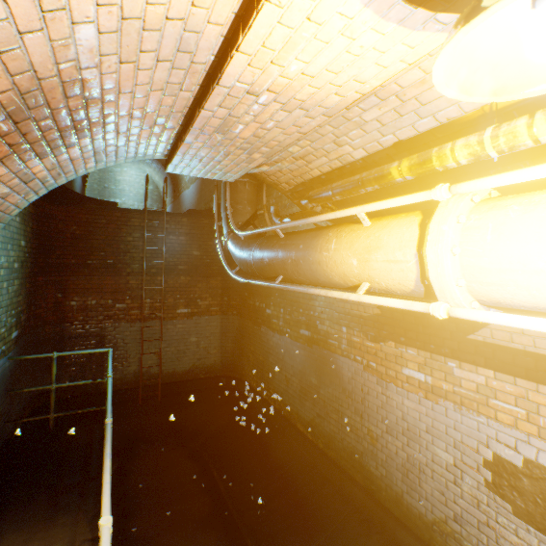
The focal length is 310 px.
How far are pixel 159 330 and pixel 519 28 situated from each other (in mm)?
7953

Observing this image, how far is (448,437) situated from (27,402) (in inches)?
277

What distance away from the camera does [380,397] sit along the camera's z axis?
4.13 m

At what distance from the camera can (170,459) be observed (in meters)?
5.94

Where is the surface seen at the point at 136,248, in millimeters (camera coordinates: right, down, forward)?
(-3317, -597, 7314)

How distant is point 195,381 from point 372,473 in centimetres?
501

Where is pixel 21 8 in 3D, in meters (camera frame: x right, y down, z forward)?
(-0.83, -0.87, 0.94)

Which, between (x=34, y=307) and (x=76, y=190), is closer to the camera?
(x=34, y=307)

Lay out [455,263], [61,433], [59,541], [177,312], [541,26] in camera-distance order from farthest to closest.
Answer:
[177,312] → [61,433] → [59,541] → [455,263] → [541,26]

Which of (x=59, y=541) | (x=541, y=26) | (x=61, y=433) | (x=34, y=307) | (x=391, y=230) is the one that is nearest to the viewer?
(x=541, y=26)

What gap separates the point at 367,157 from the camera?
8.50 feet

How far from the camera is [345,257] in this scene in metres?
1.88

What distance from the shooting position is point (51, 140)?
6.21 feet

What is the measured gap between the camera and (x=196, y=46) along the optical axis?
149 cm

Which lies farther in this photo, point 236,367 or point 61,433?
point 236,367

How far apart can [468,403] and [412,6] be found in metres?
3.33

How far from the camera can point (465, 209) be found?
1.31 meters

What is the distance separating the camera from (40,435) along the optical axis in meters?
4.79

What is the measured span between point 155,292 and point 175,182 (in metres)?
11.2

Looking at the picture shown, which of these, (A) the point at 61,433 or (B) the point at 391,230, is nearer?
(B) the point at 391,230

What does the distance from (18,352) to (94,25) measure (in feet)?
19.3

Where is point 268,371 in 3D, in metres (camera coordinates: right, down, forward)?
(-0.12, 2.17, 6.98)

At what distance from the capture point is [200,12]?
1.27 meters
